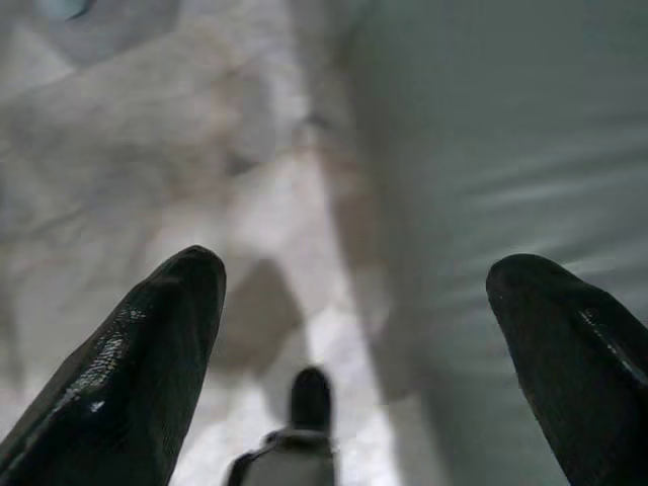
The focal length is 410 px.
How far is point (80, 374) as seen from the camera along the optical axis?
0.189 ft

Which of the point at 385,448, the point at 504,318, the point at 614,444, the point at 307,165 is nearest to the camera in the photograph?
the point at 614,444

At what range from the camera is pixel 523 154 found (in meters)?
0.250

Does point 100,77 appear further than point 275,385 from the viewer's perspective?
Yes

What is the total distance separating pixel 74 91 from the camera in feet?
2.697

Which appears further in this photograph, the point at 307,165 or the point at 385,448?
the point at 307,165

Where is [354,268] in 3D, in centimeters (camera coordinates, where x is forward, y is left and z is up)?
(72.0, -5.3, -5.5)

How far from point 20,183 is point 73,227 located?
0.141m

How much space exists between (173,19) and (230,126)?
26.9 cm

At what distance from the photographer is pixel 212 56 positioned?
83.0 centimetres

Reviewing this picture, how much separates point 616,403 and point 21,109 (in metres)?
1.031

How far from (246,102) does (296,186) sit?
20.2 centimetres

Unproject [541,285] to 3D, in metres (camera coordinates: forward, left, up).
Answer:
(0.083, -0.044, -0.010)

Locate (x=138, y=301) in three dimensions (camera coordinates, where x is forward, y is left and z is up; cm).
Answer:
(7.1, 3.2, -1.1)

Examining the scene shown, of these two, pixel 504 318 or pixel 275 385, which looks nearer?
pixel 504 318

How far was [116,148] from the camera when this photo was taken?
0.800 m

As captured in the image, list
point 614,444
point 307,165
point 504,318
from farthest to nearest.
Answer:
point 307,165, point 504,318, point 614,444

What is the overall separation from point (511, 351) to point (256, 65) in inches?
32.97

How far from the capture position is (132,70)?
828 millimetres

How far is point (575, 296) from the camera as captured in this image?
7.5 cm

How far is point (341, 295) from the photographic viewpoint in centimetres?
70.9

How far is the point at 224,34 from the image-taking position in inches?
33.04

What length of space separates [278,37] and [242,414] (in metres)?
0.713
